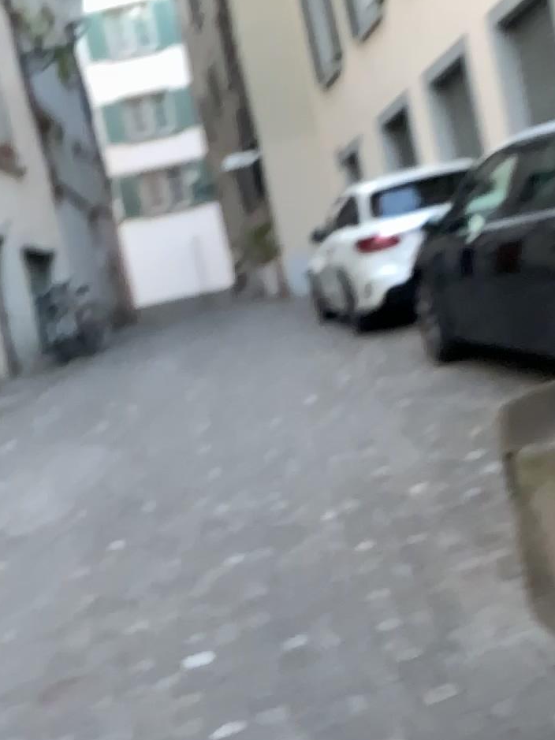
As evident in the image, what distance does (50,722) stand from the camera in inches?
141

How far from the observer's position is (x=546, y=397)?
329cm

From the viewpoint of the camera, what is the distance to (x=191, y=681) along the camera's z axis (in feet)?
11.9

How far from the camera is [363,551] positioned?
438 centimetres

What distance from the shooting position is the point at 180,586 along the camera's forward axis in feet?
14.8
